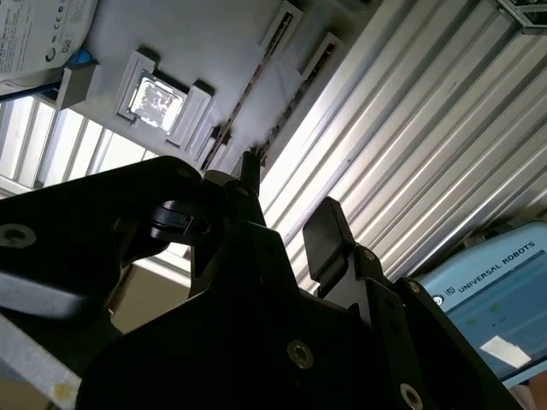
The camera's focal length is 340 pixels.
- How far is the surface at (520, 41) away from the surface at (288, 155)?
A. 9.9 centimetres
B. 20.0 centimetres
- B.
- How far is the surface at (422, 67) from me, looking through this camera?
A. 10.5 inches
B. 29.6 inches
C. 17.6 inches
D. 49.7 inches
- A.
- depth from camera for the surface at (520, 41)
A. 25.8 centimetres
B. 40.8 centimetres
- A.
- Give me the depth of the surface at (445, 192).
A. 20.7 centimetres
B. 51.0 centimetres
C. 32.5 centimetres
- C.
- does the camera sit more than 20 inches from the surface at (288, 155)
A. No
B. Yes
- A.
